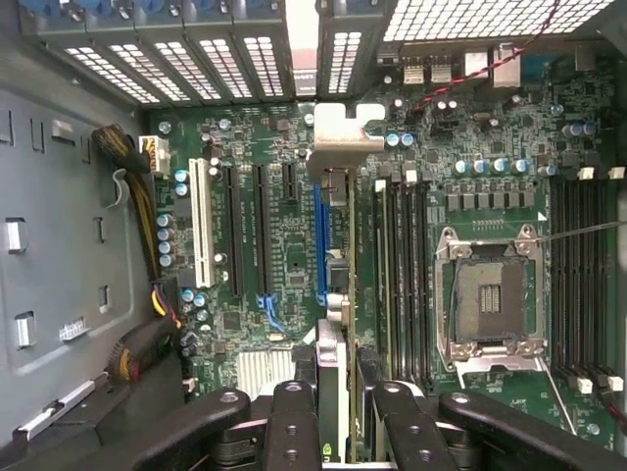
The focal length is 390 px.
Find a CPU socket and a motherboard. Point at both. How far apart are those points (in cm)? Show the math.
CPU socket: at (489, 295), depth ≈ 27.2 cm
Motherboard: at (265, 246), depth ≈ 26.3 cm
Offset across the image ≈ 16.1 cm
Depth offset = 27.2 − 26.3 = 0.9 cm
Straight-line distance = √(offset across the image² + depth offset²) = √(16.1² + 0.9²) = 16.1 cm
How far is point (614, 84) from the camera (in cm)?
26.6
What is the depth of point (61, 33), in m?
0.16
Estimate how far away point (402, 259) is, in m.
0.27
